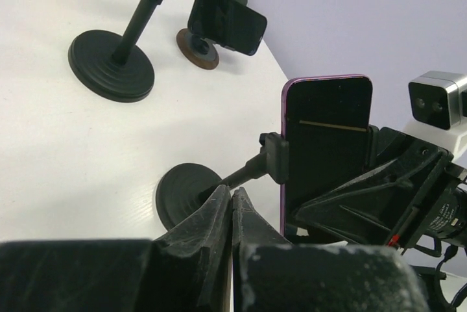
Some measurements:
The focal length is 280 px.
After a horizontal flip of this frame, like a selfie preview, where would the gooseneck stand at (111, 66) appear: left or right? right
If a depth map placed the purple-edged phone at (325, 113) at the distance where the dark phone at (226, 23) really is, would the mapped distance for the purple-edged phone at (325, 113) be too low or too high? too high
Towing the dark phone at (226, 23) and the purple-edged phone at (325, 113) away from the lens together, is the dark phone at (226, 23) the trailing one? no
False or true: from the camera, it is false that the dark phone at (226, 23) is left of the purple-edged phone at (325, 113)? false
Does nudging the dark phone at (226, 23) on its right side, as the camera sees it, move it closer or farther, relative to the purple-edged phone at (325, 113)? farther
